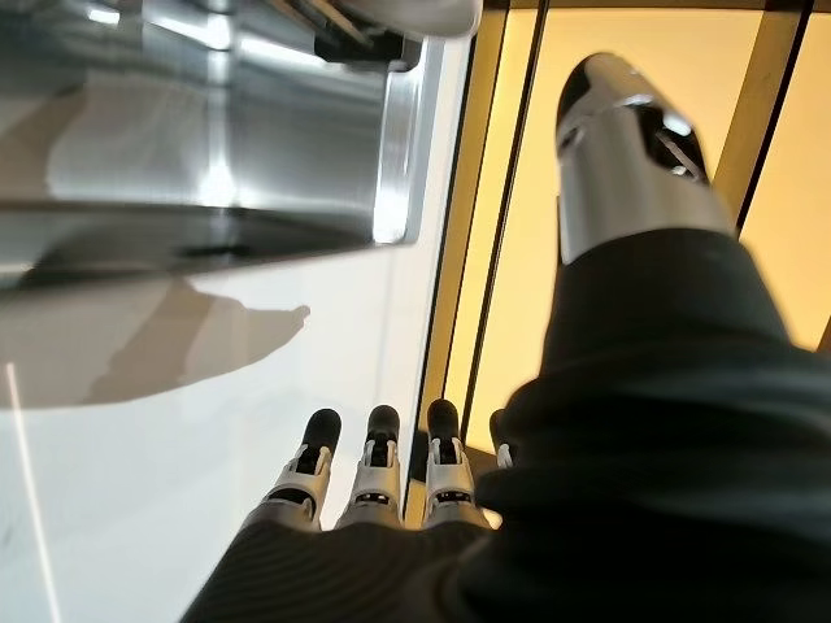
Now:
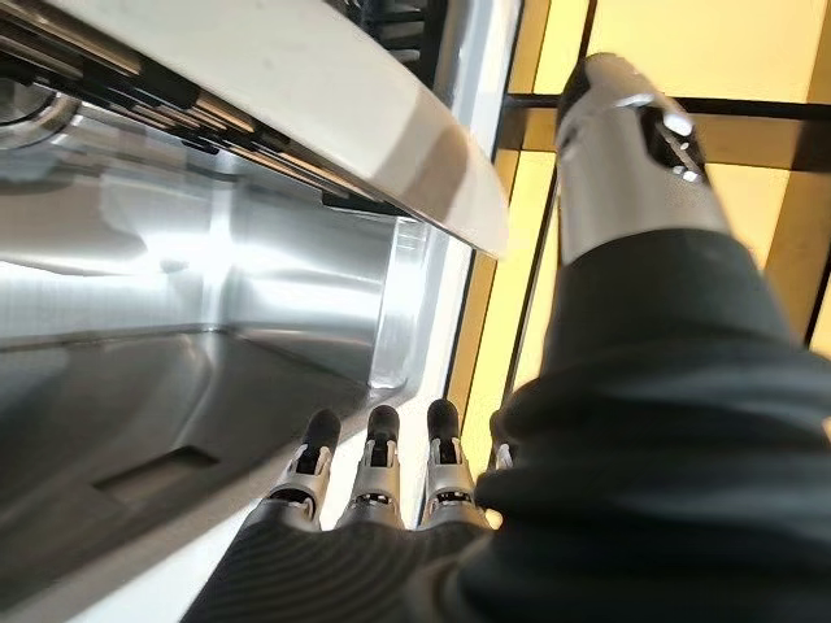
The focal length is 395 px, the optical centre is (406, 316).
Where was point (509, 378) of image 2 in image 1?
[496, 233]
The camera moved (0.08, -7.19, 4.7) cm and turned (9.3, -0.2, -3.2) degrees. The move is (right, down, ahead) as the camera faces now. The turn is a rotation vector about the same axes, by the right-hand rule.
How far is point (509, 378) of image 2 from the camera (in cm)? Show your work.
Match in image 1: (496, 233)
Lens distortion: small
Without the rotation = (496, 233) rotated by (-9.3, 0.2, 3.2) degrees = (498, 303)
Shift in y = 303 - 378 = -75 px
Pixels from centre = 303 - 316 = -13 px
Depth = (focal length * move down - pixels from centre * move ahead) / shift = (395 * (-7.19) - (-13) * 4.7) / (-75) = (-2840.05 - (-61.1)) / (-75) = -2778.95 / (-75) = 37.1 cm
